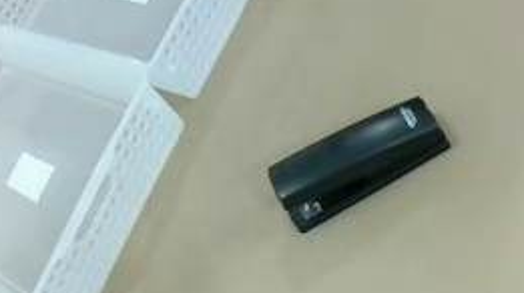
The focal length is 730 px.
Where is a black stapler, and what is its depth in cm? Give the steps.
Pixel: (326, 177)
Edge pixels: (281, 203), (432, 116)
Size in pixels = sqrt((432 - 281)^2 + (203 - 116)^2) = 174 px
Actual size: about 11.2 cm
Depth = focal length * actual size / size in pixels = 730 * 11.2 / 174 = 47.0 cm
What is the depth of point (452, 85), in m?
0.489
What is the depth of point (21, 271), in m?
0.609
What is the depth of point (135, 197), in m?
0.559
